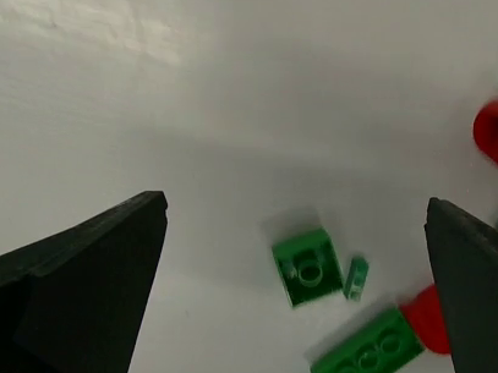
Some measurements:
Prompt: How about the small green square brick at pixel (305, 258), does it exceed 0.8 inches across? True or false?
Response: True

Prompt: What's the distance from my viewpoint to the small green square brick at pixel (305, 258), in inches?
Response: 10.1 inches

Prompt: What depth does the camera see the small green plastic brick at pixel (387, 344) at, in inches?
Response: 11.3 inches

